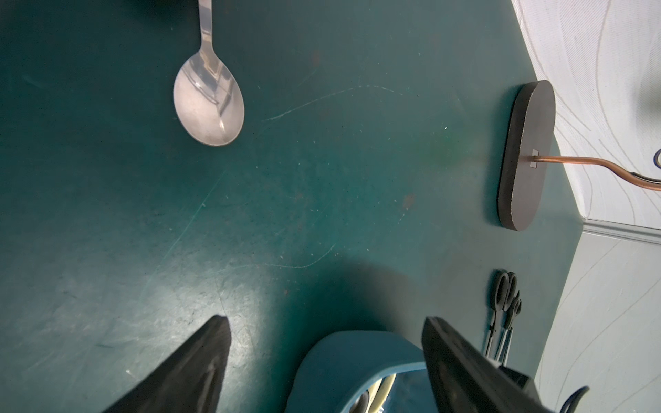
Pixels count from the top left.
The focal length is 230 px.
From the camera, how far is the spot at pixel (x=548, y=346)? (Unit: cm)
60.1 cm

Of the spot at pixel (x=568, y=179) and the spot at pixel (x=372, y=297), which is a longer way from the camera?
the spot at pixel (x=568, y=179)

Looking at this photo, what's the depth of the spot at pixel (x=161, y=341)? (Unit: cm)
14.4 cm

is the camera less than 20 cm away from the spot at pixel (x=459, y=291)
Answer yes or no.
no

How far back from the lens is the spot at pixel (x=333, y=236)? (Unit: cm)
20.3 cm

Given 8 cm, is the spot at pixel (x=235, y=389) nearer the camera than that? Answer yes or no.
no

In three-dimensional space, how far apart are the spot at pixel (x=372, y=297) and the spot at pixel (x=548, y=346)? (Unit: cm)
69.3 cm

